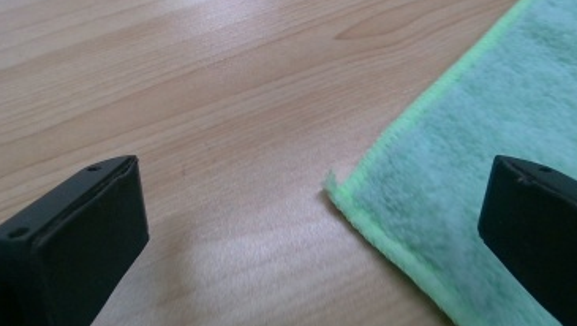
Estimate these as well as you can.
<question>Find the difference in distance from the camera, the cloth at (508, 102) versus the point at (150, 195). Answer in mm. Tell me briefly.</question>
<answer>The cloth at (508, 102) sits deeper in the scene than the point at (150, 195), by 20 mm.</answer>
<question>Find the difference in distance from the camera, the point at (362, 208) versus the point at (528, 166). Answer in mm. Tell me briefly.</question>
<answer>The point at (362, 208) sits deeper in the scene than the point at (528, 166), by 38 mm.</answer>
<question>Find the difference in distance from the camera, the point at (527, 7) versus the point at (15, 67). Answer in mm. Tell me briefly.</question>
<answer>The point at (527, 7) sits deeper in the scene than the point at (15, 67), by 22 mm.</answer>
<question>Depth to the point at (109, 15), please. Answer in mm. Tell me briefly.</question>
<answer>The z-distance from the camera to the point at (109, 15) is 152 mm.</answer>
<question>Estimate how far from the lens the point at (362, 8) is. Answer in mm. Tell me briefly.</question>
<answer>Seen from the camera, the point at (362, 8) lies at a depth of 157 mm.</answer>
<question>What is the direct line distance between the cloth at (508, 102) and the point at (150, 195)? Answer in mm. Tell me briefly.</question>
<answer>Measured in 3D, the distance from the cloth at (508, 102) to the point at (150, 195) is 140 mm.</answer>
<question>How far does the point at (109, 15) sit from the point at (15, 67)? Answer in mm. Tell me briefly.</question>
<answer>distance from the point at (15, 67) to the point at (109, 15) is roughly 43 mm</answer>
